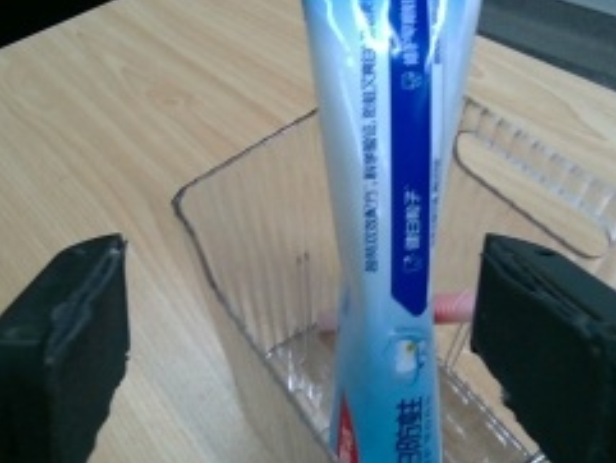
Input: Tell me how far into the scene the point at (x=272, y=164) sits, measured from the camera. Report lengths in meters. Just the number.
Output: 0.174
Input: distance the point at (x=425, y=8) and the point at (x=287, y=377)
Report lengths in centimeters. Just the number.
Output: 14.9
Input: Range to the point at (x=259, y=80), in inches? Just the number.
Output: 14.9
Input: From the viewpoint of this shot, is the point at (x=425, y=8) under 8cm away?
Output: no
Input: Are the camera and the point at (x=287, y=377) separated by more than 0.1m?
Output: yes
